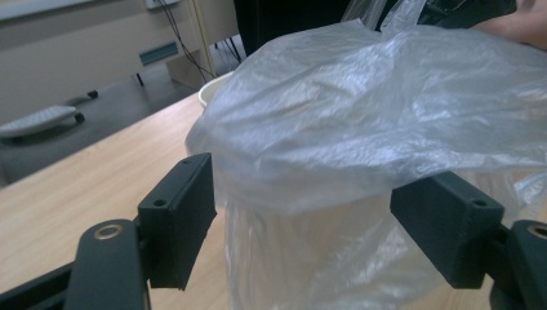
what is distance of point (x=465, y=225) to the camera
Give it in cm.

Approximately 6.7 cm.

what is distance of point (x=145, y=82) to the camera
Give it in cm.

Approximately 210.1 cm.

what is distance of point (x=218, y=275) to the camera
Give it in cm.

Approximately 24.6 cm.

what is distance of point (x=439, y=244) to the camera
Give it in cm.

Approximately 7.6 cm.

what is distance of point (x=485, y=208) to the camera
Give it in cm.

Approximately 6.4 cm.

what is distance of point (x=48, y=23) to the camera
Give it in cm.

Approximately 110.5 cm.

